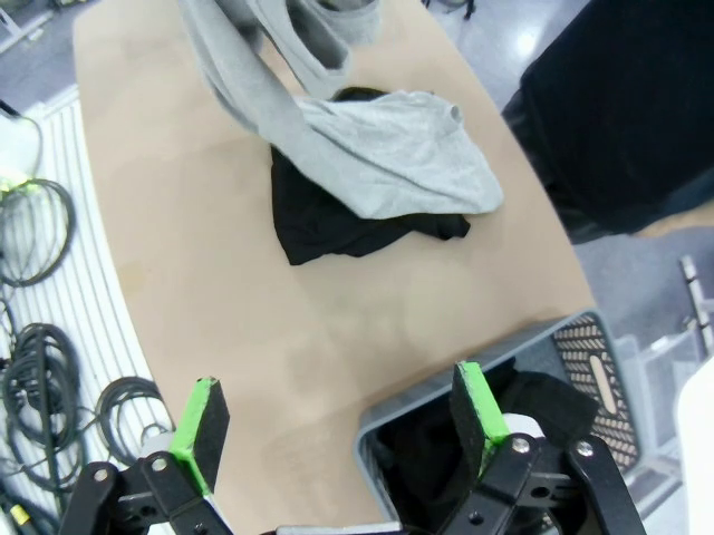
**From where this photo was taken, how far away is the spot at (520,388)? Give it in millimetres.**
358 mm

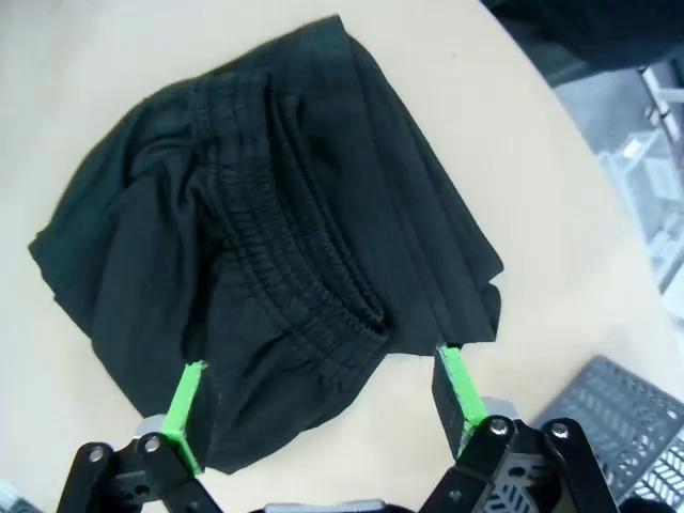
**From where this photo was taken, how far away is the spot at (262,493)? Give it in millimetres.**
280 mm

